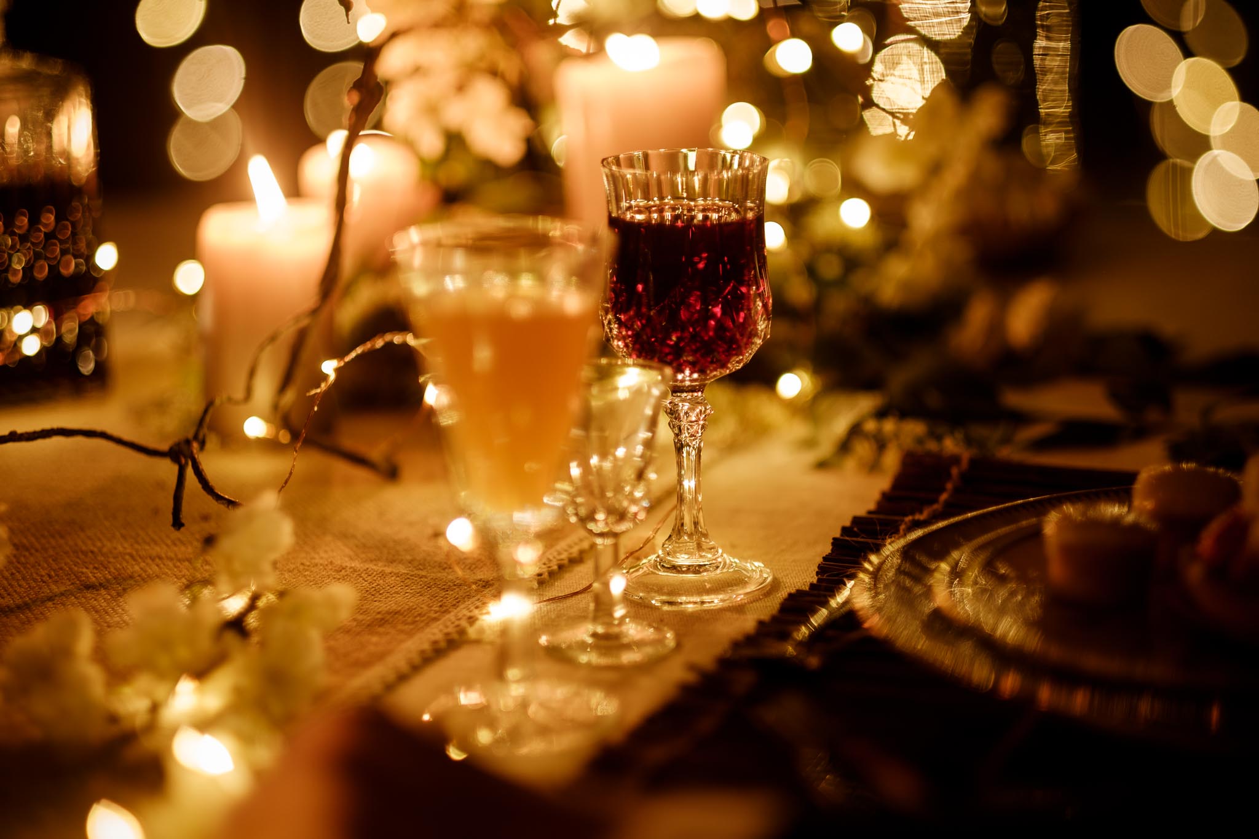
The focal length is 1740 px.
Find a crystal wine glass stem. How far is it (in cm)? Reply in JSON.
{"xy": [689, 480], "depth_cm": 68.3}
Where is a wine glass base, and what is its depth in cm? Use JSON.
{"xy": [520, 717], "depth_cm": 53.4}
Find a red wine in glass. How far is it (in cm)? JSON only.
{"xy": [689, 287], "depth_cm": 65.5}
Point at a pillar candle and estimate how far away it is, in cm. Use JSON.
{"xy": [254, 292], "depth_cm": 84.0}
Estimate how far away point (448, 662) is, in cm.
58.2
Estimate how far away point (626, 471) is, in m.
0.578
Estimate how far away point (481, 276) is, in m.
0.539
